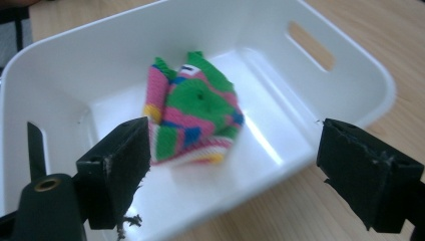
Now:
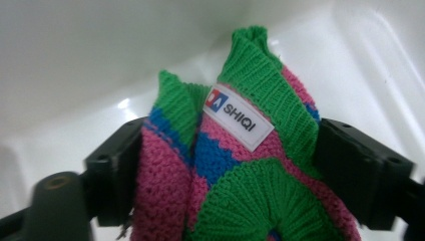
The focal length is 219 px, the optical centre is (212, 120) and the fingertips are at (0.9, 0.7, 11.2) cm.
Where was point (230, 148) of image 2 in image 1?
[185, 76]
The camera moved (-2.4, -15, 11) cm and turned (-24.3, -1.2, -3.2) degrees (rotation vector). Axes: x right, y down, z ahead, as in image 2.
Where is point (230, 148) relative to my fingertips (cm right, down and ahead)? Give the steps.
Same point in image 1: (185, 76)
Lens distortion: small
With the camera's turn undone = (185, 76) rotated by (24.3, 1.2, 3.2) degrees = (191, -39)
Parallax in y = -39 - 148 = -187 px
Pixels from centre = -39 - 120 = -159 px
Depth = (focal length × move down - pixels from centre × move ahead) / parallax = (219 × (-15) - (-159) × 11) / (-187) = (-3285 - (-1749)) / (-187) = -1536 / (-187) = 8.2 cm
Right of the camera = (x - centre x) × depth / focal length = (230 - 212) × 8.2 / 219 = 0.7 cm
Down from the camera = (y - centre y) × depth / focal length = (148 - 120) × 8.2 / 219 = 1.0 cm
Offset = (right, down, depth) - fingertips = (0.7, 1.0, 8.2) - (0.9, 0.7, 11.2) = (-0.2, 0.3, -3.0) cm
Would closing now pinch that exact spot? maybe
